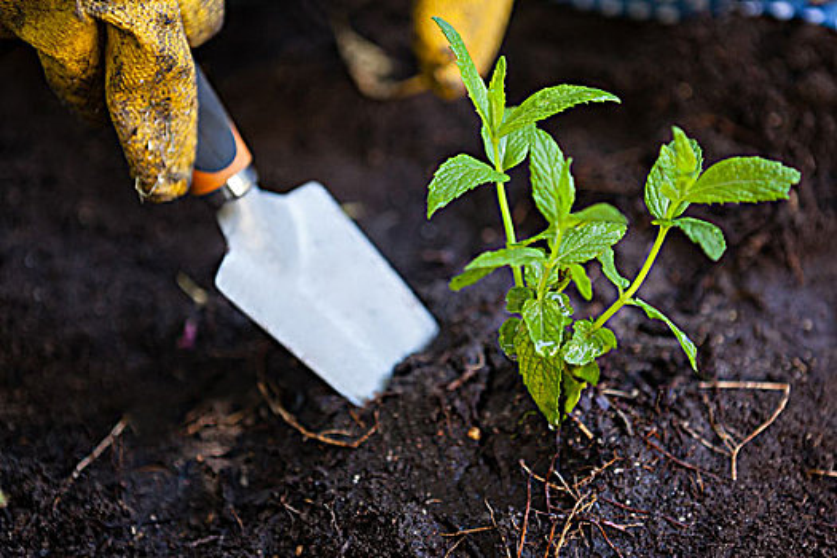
What's the z-distance of the green mint plant seen at 577,231 from the camera?
Roughly 0.544 metres
ok so the hand trowel seen at 303,267 and the plant stem seen at 506,212, which one is further away from the camera in this shot
The hand trowel
What's the range from the camera to the green leaf seen at 550,104?
Roughly 0.533 metres
Is the gap between the camera and the trowel handle seen at 216,142 smaller than 0.34 metres?
Nope
Given the surface at 67,190 and the surface at 131,397, return the one closer to the camera.
The surface at 131,397
How far from the camera would you say the small twig on soil seen at 308,432 is?
Roughly 0.655 metres
